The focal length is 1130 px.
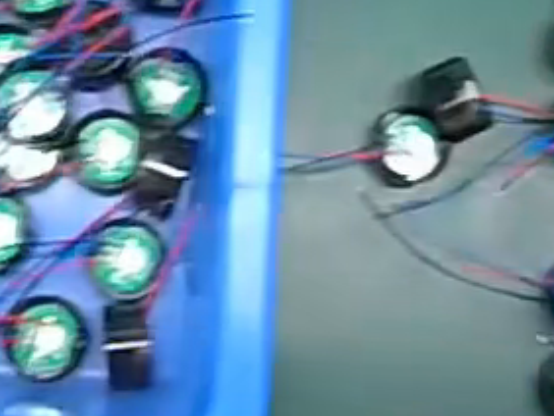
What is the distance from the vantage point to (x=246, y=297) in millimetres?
243

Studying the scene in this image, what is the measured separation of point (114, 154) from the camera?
0.288m

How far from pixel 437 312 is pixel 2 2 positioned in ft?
0.469

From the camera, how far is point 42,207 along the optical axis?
294 mm

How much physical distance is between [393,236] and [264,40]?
0.272 ft

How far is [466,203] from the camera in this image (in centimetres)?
31.1

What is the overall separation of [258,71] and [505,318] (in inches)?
4.27

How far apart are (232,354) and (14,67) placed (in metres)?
0.098

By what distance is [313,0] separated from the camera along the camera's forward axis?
1.044 feet

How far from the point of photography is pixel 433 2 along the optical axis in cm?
32.2

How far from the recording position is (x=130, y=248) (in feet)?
0.952

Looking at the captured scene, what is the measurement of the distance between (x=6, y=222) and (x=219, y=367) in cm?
7.6

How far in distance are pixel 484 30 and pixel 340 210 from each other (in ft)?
0.222

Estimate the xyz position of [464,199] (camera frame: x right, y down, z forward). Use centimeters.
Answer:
(5.1, -0.3, 31.1)

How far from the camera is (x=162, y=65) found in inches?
11.40

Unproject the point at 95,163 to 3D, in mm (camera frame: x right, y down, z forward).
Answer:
(-46, -11, 287)

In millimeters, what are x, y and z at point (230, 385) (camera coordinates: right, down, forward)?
(-10, 37, 242)

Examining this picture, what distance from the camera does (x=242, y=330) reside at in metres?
0.243
